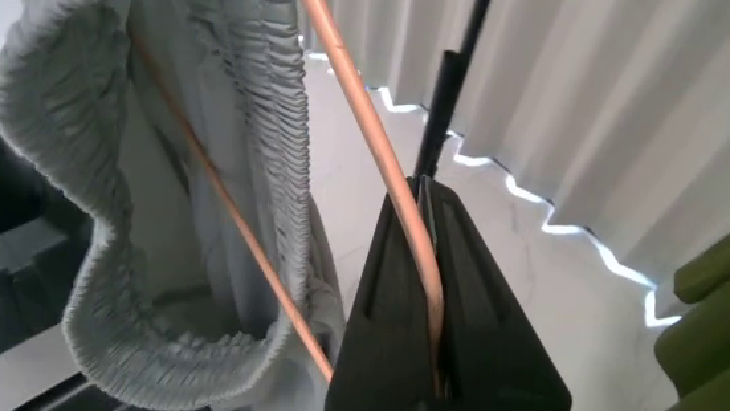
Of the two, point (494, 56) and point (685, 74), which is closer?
point (685, 74)

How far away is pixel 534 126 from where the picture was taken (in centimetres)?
137.4

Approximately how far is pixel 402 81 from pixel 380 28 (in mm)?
219

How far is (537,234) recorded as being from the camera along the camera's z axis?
1.403 m

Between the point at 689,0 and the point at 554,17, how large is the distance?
1.125ft

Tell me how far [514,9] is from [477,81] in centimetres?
27.2

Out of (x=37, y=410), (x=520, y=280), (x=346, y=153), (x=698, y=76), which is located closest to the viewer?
(x=37, y=410)

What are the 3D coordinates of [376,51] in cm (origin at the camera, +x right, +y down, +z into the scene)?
(5.0, -63.2, 173.5)

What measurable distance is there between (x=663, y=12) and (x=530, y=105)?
1.497ft

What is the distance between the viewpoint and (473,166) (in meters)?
1.592

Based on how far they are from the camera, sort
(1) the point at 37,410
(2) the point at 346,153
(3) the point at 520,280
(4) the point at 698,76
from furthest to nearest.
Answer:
(2) the point at 346,153, (3) the point at 520,280, (4) the point at 698,76, (1) the point at 37,410

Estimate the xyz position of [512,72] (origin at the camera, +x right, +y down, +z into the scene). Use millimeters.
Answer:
(482, -437, 1367)

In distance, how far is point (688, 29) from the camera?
0.929 metres

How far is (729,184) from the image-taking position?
3.256ft

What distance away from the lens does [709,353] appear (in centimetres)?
54.0

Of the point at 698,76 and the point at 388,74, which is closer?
the point at 698,76

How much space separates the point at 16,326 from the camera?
355 millimetres

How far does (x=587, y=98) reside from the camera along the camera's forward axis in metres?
1.195

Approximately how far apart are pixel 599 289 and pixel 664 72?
651mm

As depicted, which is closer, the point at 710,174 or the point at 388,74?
the point at 710,174

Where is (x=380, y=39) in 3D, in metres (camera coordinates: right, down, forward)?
(0.065, -0.665, 1.692)

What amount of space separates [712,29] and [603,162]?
0.426 metres

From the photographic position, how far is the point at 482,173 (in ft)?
5.163
